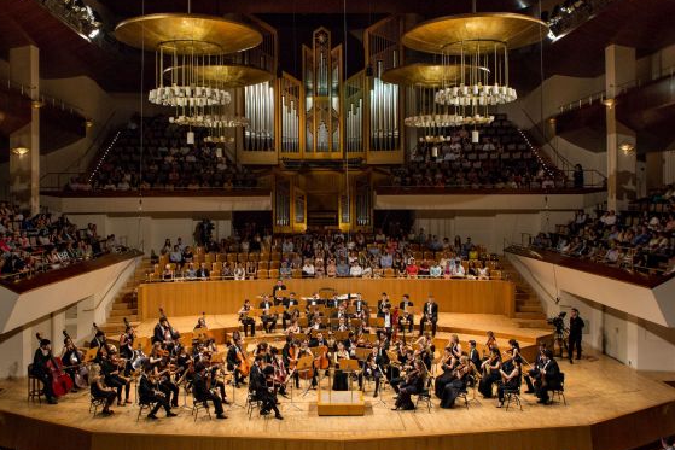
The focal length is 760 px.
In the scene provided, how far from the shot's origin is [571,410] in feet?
35.2

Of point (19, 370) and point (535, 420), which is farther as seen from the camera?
point (19, 370)

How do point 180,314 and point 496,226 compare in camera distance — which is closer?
point 180,314

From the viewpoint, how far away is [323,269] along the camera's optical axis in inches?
693

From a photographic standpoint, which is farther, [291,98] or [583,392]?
[291,98]

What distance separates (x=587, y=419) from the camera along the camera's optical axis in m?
10.2

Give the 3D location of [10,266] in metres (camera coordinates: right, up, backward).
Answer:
(-5.05, -0.63, -11.73)

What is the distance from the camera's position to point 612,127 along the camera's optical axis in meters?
17.4

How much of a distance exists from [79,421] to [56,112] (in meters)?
10.2

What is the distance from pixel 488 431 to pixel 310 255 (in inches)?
358

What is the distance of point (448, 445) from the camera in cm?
958

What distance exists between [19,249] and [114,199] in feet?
22.1

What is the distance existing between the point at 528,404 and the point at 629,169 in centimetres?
852

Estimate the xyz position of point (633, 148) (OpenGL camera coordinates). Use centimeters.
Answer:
(676, 174, -1754)

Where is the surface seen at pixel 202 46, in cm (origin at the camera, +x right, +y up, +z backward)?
(-209, 276, -1178)

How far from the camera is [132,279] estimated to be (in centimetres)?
1837

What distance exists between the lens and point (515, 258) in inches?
751

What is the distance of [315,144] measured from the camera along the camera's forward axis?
2187cm

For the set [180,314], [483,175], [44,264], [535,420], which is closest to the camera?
[535,420]

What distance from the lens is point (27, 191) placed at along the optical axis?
17429 millimetres

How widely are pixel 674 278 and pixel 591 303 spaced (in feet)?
16.6

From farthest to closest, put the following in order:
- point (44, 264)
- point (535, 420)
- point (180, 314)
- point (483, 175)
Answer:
point (483, 175)
point (180, 314)
point (44, 264)
point (535, 420)

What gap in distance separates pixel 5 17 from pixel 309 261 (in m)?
8.15
